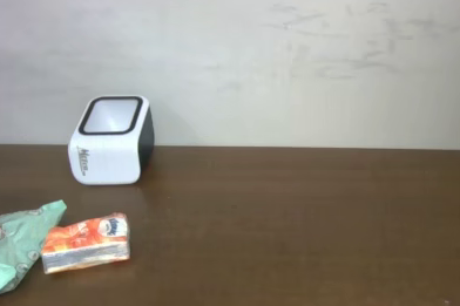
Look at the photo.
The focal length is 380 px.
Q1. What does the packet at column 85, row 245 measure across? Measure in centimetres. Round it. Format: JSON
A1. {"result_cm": 5}

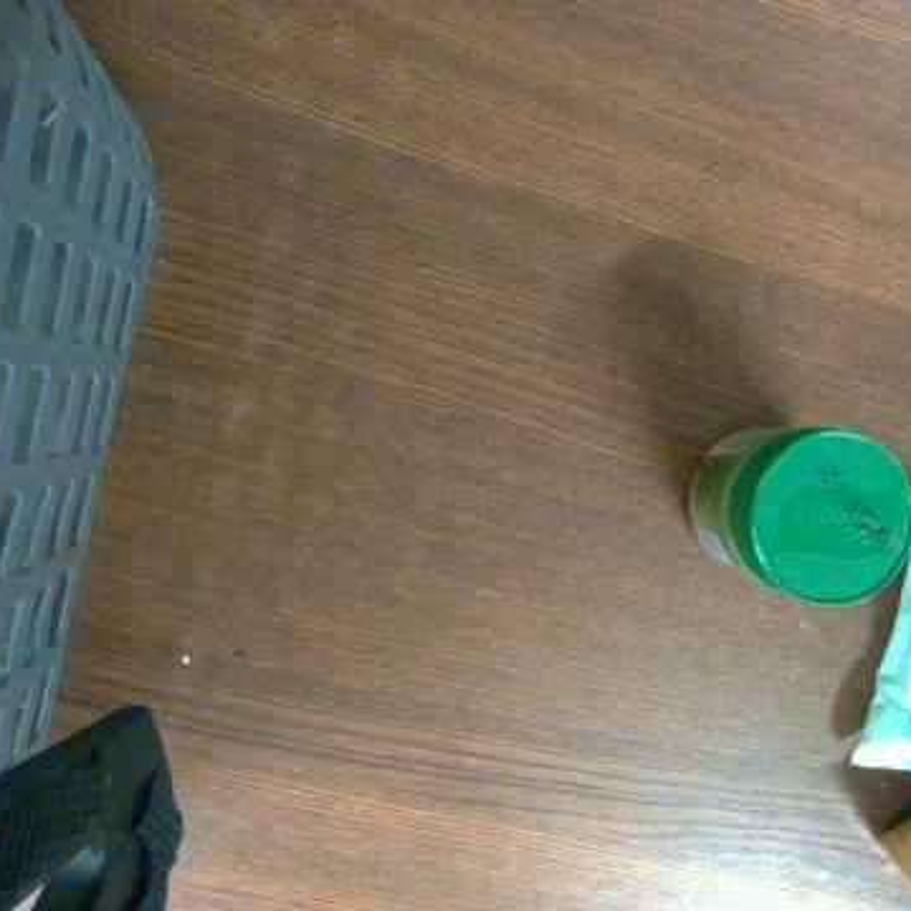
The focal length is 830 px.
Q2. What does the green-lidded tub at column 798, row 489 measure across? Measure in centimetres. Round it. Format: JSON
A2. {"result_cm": 6}

